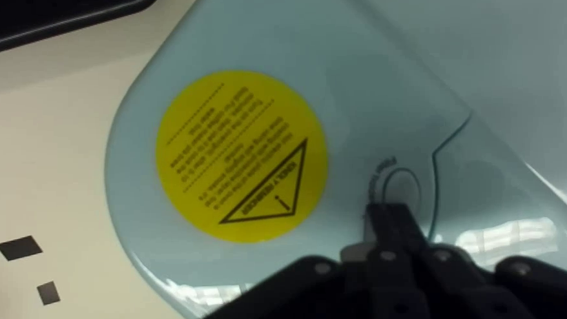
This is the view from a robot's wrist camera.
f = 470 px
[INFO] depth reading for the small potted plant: not in frame
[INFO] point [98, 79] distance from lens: 39 cm
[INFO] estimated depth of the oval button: 17 cm
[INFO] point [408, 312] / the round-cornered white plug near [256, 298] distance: no round-cornered white plug in this image
